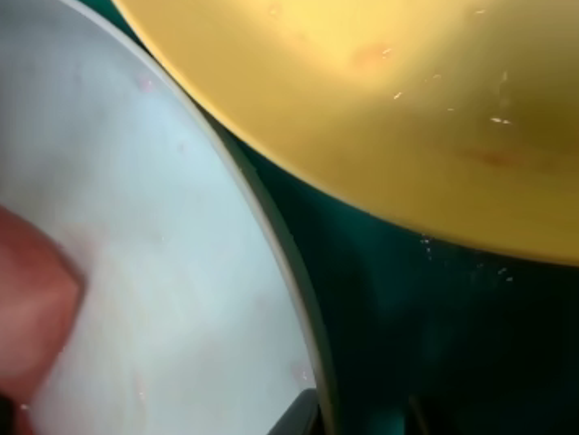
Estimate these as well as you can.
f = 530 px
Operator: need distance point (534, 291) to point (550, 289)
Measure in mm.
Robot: 3
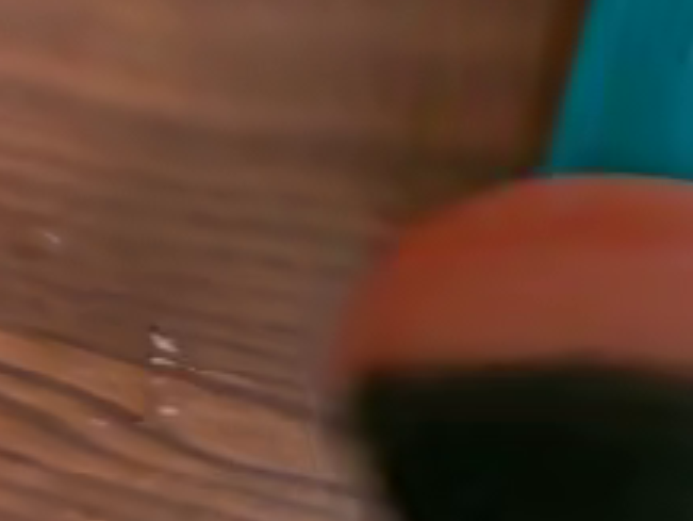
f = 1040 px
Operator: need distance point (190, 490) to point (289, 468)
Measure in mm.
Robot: 18
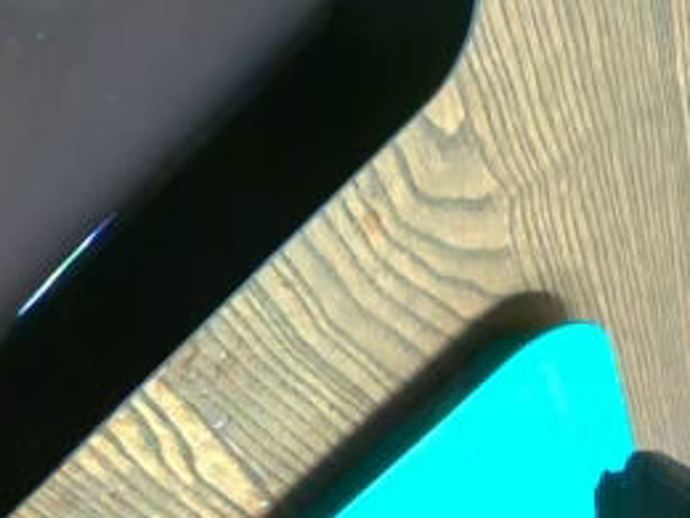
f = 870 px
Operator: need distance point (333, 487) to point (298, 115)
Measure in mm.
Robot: 177
